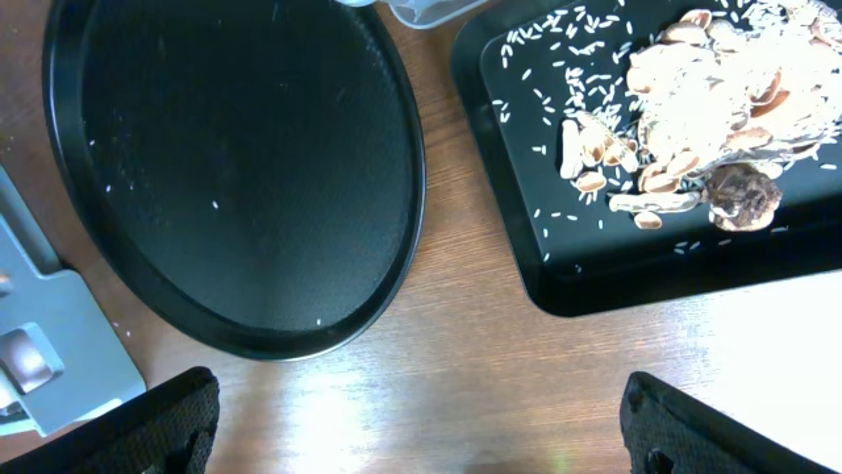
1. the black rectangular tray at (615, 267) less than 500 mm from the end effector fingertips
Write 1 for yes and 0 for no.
1
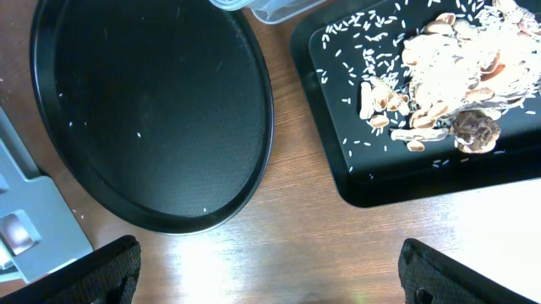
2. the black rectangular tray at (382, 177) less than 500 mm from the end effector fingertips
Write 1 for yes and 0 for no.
1
